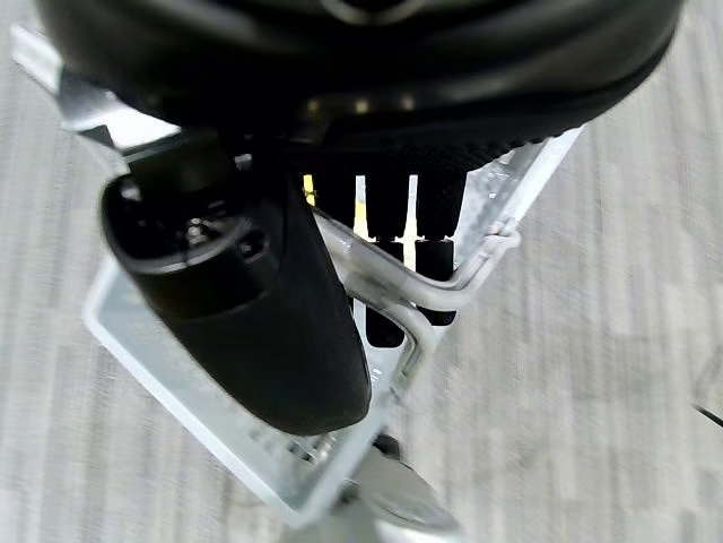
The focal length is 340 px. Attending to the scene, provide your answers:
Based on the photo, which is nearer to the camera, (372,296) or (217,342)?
(217,342)

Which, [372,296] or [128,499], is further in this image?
[128,499]

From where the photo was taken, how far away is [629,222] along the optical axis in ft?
2.285

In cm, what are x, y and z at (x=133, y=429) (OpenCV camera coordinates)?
(-41.0, 26.7, 61.7)

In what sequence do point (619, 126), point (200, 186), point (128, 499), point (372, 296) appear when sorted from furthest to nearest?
point (619, 126), point (128, 499), point (372, 296), point (200, 186)

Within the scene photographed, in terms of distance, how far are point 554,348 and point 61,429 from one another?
3.023 feet

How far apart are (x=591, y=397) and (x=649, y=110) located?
631mm

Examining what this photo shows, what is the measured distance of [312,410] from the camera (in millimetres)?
83

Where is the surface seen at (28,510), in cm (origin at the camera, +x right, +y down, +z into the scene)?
(-59.3, 41.0, 59.2)

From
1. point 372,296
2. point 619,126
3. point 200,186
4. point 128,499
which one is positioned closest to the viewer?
point 200,186

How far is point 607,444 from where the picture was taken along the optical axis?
628 mm

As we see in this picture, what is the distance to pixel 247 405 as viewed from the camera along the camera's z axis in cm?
7.8

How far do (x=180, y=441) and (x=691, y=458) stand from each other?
956 millimetres

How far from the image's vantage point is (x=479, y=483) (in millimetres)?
608

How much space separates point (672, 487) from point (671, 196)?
1.881ft

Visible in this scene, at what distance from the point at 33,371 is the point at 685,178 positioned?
1.359 m

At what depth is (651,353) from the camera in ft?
2.159

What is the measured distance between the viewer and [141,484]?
0.603 m

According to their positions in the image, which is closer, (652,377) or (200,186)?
(200,186)

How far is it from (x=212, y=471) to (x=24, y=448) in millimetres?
349

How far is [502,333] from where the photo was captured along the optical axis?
2.123 ft

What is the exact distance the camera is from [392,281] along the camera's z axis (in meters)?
0.112

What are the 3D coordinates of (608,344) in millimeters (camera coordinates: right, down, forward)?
(476, 121, 655)
